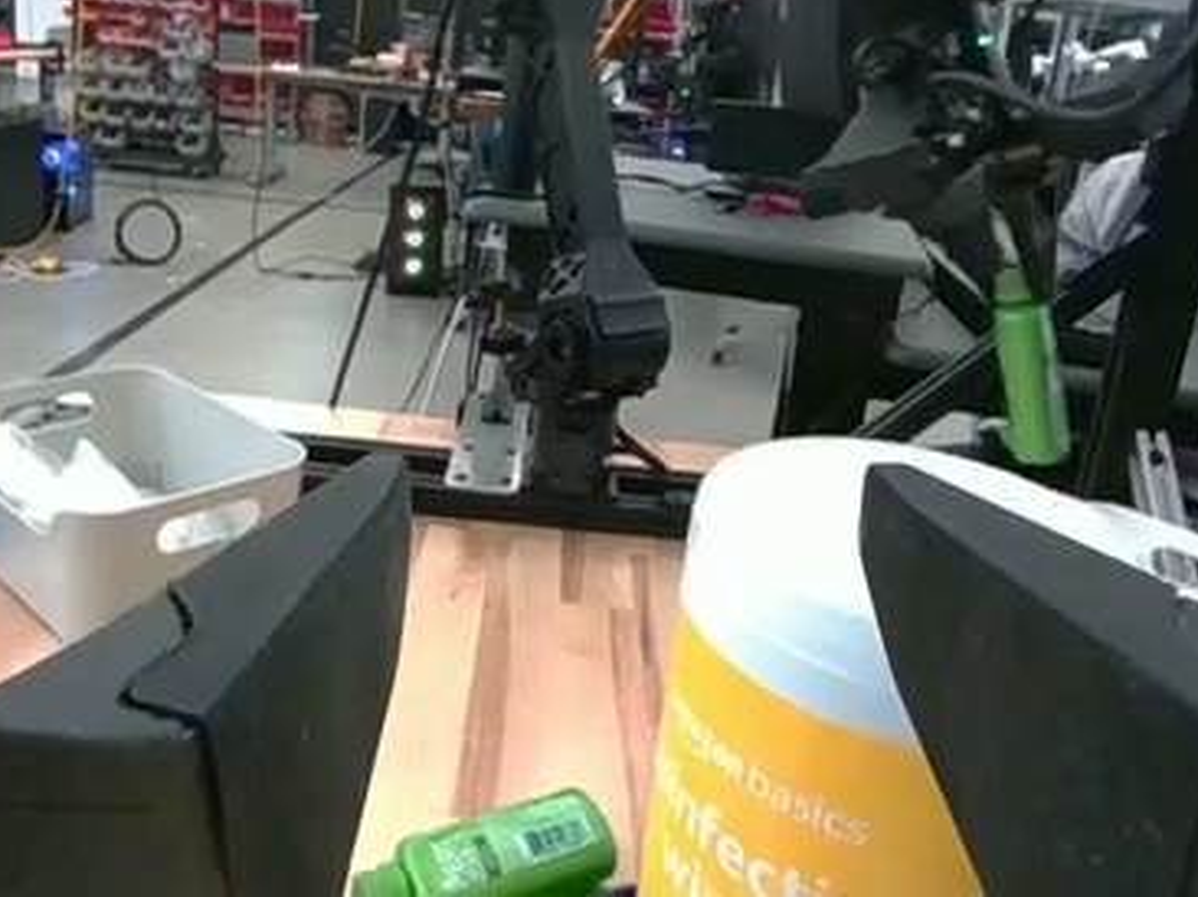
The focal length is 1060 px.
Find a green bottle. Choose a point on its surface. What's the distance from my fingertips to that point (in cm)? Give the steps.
Where the fingertips would meet: at (641, 503), depth ~ 11.0 cm
Green bottle: at (528, 849), depth ~ 39.1 cm
Forward = object depth - fingertip depth = 39.1 - 11.0 = 28.1 cm
Right of the fingertips ~ -1.5 cm
Down from the fingertips ~ 17.8 cm
Distance = sqrt(forward**2 + right**2 + down**2) = sqrt(28.1**2 + (-1.5)**2 + 17.8**2) = 33.3 cm
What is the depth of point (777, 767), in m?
0.229
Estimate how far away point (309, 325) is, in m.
3.726
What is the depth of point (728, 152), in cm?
128.7
